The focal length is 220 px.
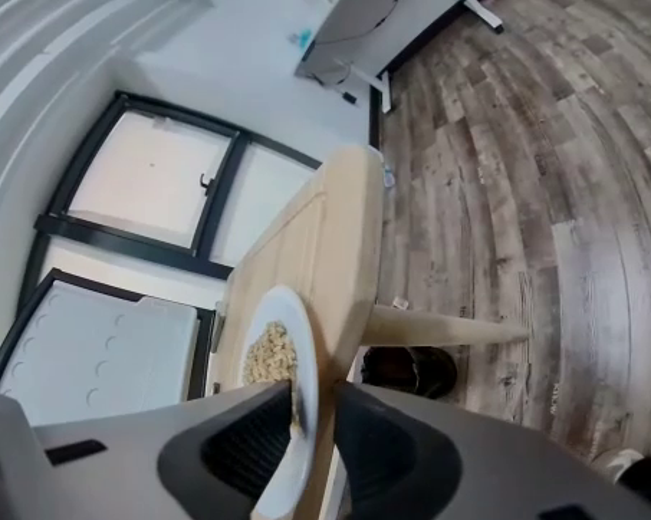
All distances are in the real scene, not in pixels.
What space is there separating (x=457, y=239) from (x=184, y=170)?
1395 mm

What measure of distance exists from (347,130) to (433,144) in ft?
1.99

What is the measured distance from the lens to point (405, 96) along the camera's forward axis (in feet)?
4.39

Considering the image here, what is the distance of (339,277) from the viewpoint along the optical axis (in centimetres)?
10.9

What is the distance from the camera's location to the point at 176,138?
1036mm

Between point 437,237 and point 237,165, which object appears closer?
point 437,237

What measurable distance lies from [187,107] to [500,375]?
197.2 cm

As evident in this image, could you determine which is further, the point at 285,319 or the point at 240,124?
the point at 240,124

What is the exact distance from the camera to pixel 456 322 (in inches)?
11.98

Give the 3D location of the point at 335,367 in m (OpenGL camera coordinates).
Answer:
(0.006, -0.058, -0.109)

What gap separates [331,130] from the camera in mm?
1305

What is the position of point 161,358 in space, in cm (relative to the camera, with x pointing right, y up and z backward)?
(-33.6, -19.8, -35.2)

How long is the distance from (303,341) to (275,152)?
1510 millimetres

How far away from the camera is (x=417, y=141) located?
115.4 centimetres

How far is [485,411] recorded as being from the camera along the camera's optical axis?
50.2 centimetres

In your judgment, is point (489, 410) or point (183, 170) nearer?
point (489, 410)

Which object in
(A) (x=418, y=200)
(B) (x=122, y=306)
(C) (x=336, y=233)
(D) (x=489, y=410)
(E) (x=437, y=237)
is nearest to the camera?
(C) (x=336, y=233)

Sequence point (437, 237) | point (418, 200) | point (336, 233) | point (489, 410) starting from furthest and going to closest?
point (418, 200) > point (437, 237) > point (489, 410) > point (336, 233)

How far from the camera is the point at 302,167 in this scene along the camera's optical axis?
1.46 meters

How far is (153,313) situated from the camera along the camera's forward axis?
0.40 m

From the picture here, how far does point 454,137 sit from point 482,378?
1065 mm

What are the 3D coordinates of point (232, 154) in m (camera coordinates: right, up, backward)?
(-0.553, 0.643, -1.182)

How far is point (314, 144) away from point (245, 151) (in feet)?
1.46
